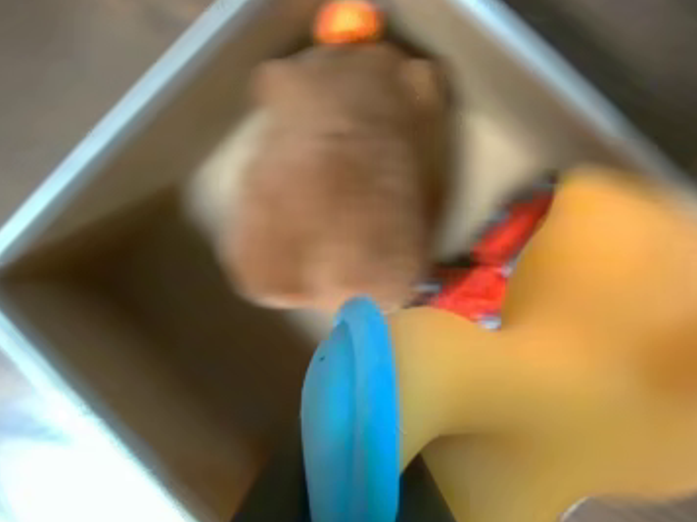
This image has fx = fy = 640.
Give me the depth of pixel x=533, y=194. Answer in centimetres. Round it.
~30 cm
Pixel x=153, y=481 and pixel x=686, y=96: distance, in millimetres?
~280 mm
